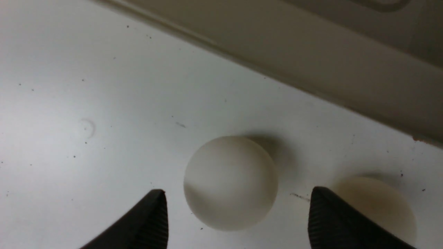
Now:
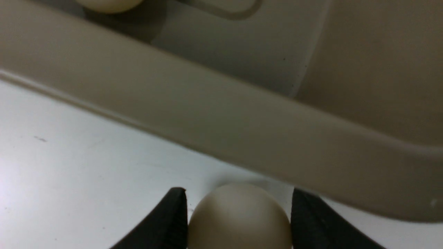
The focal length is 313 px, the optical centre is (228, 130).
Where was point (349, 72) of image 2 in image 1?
out of view
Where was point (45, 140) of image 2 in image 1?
[183, 124]
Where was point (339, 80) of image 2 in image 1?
out of view
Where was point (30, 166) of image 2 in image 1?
[171, 146]
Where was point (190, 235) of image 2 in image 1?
on the gripper
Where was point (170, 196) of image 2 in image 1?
on the gripper
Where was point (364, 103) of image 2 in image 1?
out of view
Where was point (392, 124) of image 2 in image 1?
out of view
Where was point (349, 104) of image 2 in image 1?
out of view
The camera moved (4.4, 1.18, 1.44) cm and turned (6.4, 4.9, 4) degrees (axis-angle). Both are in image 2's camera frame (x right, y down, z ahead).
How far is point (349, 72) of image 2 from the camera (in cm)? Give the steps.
Match in image 1: out of view, so can't triangulate
Estimated depth ≈ 14.9 cm
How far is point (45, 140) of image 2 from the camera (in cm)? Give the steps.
Match in image 1: (183, 124)
Lens distortion: small
Corrected for the turn = (183, 124) rotated by (-6.4, -4.9, -4) degrees = (156, 163)
Shift in x = 156 − 45 = 111 px
Pixels from centre = 156 − 228 = -72 px
Depth = (focal length × move right − pixels from centre × move ahead) / shift = (313 × 4.4 − (-72) × 1.44) / 111 = (1377.2 − (-103.68)) / 111 = 1480.88 / 111 = 13.3 cm
